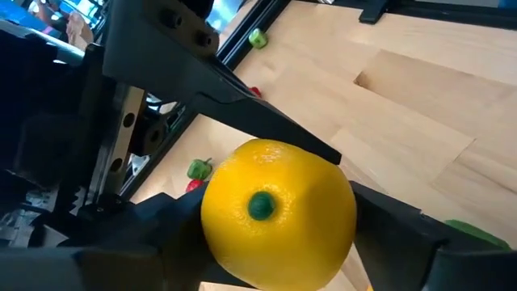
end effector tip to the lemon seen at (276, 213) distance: 43 mm
